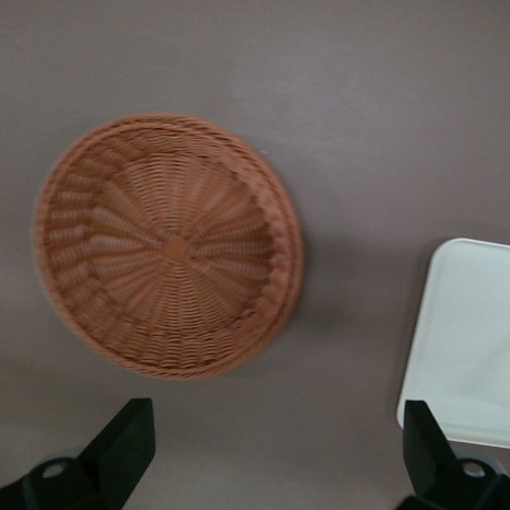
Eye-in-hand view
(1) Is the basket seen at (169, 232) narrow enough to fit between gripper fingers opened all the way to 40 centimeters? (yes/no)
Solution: yes
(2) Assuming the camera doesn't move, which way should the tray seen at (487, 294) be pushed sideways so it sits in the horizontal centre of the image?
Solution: left
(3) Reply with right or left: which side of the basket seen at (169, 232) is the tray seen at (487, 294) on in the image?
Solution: right
